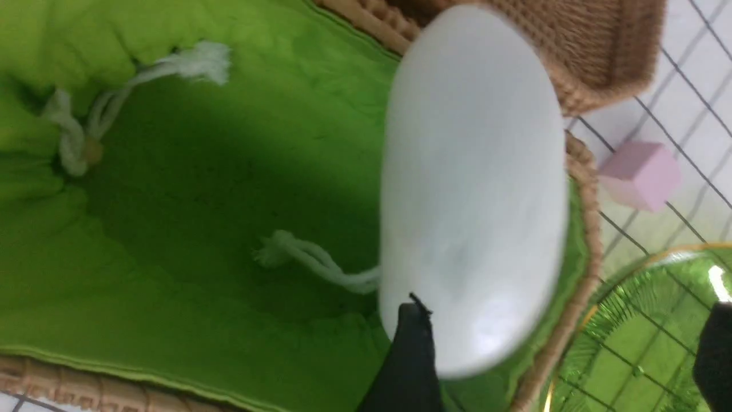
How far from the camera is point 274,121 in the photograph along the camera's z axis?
0.895ft

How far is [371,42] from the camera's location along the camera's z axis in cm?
17.5

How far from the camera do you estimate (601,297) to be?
0.38 metres

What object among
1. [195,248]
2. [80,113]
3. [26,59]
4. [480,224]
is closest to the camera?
[480,224]

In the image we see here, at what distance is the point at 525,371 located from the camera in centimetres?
23.1

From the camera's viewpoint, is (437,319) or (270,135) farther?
(270,135)

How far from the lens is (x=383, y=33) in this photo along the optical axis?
0.564ft

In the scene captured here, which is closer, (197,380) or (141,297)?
(197,380)

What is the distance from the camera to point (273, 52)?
0.25m

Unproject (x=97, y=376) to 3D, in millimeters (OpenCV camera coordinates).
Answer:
(-87, 53, 168)

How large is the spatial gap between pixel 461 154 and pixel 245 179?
0.518ft

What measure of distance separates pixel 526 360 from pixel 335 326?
10.9 centimetres

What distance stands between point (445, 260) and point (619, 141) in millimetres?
285

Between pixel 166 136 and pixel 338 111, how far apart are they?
0.09m

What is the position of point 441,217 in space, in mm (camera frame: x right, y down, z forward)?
(21, 2, 150)

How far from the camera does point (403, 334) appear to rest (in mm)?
97

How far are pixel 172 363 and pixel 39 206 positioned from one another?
0.278 feet

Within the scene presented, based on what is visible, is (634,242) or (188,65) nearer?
(188,65)

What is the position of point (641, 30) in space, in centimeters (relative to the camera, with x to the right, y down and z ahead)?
(14.1, -9.4, 26.8)

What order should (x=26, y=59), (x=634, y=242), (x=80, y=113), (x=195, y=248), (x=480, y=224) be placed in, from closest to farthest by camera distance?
(x=480, y=224) → (x=26, y=59) → (x=80, y=113) → (x=195, y=248) → (x=634, y=242)

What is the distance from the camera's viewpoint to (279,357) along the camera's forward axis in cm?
24.9

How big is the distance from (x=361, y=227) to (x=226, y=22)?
5.23 inches

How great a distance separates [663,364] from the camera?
0.46 meters
